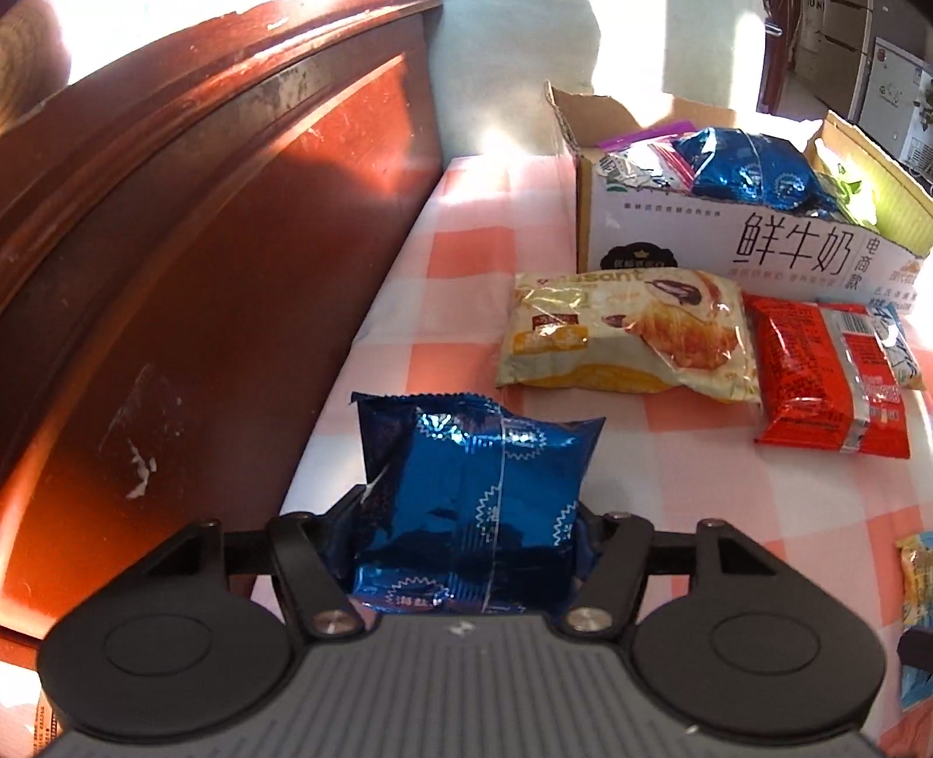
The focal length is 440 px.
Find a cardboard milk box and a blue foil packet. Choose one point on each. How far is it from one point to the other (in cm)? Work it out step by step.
Cardboard milk box: at (758, 244), depth ≈ 18.1 cm
Blue foil packet: at (479, 467), depth ≈ 11.0 cm
Difference across the image ≈ 18.2 cm
Depth difference = 18.1 - 11.0 = 7.1 cm
Distance = sqrt(difference across the image^2 + depth difference^2) = sqrt(18.2^2 + 7.1^2) = 19.5 cm
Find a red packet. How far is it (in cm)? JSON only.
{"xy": [828, 378], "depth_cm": 14.4}
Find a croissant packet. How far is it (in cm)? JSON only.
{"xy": [630, 332], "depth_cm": 16.8}
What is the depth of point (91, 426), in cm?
8.2
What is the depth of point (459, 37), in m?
0.283
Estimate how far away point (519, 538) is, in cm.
10.6
